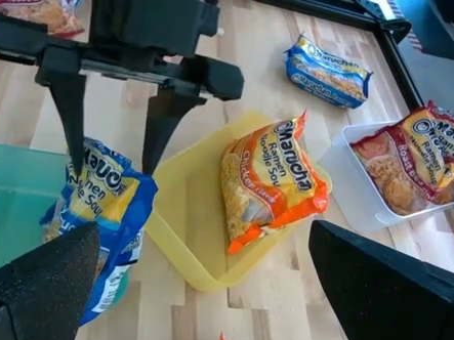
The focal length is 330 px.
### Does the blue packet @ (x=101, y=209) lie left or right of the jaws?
left

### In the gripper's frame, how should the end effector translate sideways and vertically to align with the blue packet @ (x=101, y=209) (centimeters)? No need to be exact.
6 to the left, then 4 down

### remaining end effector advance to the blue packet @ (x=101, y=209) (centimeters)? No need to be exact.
11

